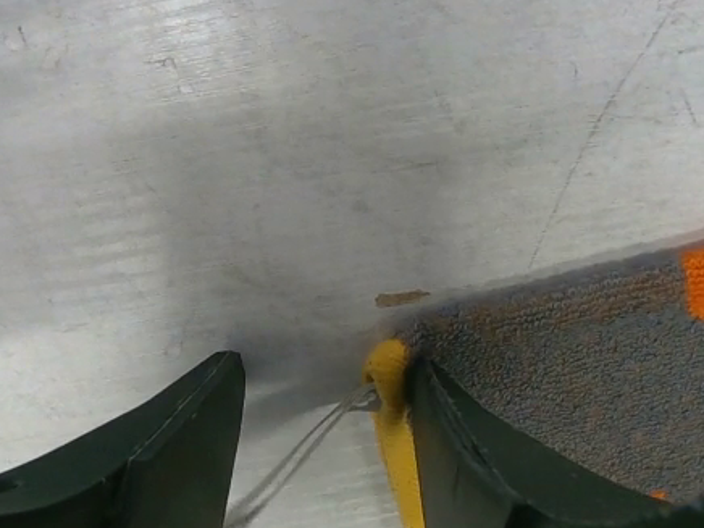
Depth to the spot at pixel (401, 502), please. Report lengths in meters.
Estimated at 0.173 m.
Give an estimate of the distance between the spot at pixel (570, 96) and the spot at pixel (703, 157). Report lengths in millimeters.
Around 34 mm, point to point.
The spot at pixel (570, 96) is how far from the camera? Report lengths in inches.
Somewhere near 5.1 in.
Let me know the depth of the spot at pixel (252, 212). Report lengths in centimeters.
About 13.5 cm.
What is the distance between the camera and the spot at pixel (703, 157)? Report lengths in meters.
Looks like 0.137 m.
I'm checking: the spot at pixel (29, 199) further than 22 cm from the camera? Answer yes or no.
No
